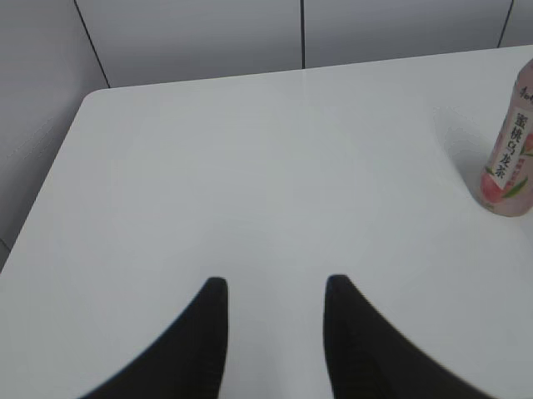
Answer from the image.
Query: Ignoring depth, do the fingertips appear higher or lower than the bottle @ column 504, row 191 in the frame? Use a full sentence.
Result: The fingertips are lower in the frame.
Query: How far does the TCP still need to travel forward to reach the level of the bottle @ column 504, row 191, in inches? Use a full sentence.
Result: Along where the gripper points, the separation between its tips and the bottle @ column 504, row 191 is 10.8 inches.
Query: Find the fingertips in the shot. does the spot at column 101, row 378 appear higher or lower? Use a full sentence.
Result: In the shot, the spot at column 101, row 378 appears lower than the fingertips.
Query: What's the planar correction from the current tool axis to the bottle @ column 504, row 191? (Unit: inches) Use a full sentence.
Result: To line the gripper up with the bottle @ column 504, row 191 in its own frame, it should move 8.9 inches to the right and 2.9 inches down.
